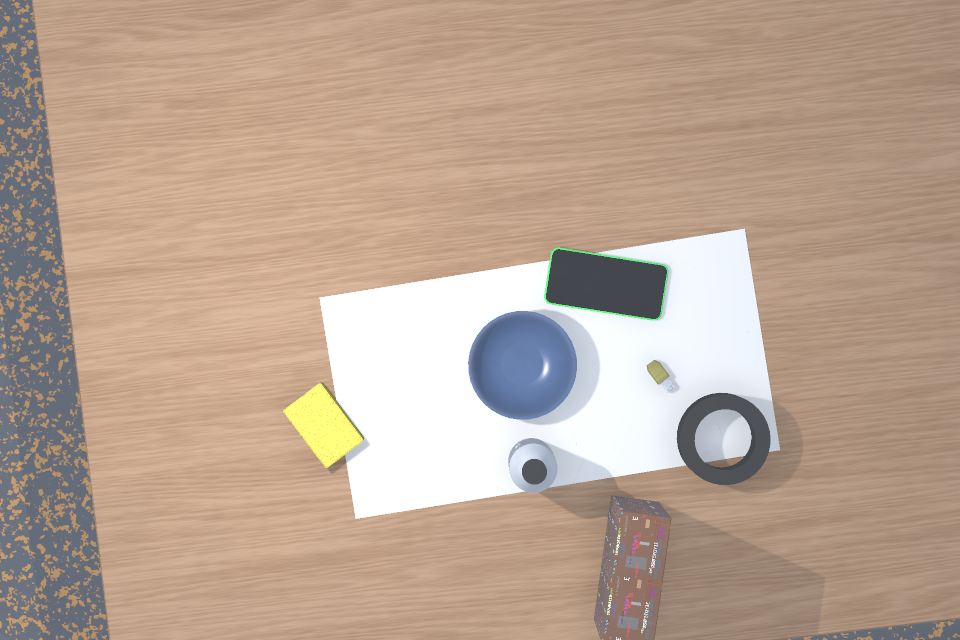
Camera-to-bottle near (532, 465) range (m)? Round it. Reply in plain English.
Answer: The bottle near (532, 465) has a depth from the camera of 2.9 meters.
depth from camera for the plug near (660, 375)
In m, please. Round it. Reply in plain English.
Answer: Relative to the camera, the plug near (660, 375) sits at a depth of 3.1 meters.
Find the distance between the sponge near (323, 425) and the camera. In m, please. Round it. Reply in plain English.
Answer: The distance from the camera to the sponge near (323, 425) is 3.1 meters.
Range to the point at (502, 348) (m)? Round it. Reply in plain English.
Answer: The point at (502, 348) sits 3.1 meters from the camera.
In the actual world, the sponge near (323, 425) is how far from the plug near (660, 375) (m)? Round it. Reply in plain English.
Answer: The segment joining the sponge near (323, 425) and the plug near (660, 375) has a length of 0.4 meters.
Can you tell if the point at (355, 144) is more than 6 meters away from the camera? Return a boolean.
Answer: False
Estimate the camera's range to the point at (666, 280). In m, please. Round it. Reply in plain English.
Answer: In this image, the depth of the point at (666, 280) is roughly 3.1 meters.
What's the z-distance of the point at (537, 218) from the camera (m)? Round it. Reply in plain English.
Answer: In camera coordinates, the point at (537, 218) has a depth of 3.1 meters.
